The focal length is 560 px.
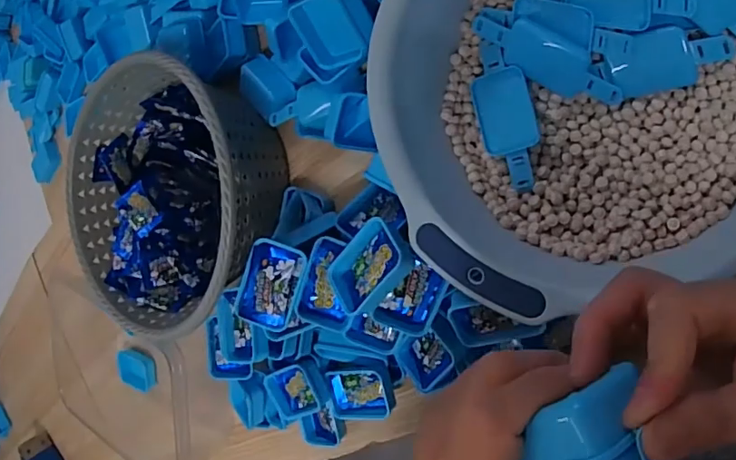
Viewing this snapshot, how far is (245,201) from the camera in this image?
407 mm

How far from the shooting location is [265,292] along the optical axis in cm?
38.8

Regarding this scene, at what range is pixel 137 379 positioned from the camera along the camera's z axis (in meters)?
0.636

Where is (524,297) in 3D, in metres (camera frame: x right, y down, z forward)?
(0.087, 0.037, 0.301)

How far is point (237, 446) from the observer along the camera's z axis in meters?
0.566

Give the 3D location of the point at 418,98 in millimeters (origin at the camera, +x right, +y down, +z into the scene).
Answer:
(29, -84, 348)

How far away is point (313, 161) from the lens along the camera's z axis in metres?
0.467

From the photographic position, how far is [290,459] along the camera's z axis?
540 mm

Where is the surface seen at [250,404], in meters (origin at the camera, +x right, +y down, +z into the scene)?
(-0.117, 0.161, 0.508)

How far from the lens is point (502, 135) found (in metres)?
0.353

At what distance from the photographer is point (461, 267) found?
12.57 inches

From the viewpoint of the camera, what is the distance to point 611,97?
0.315 meters
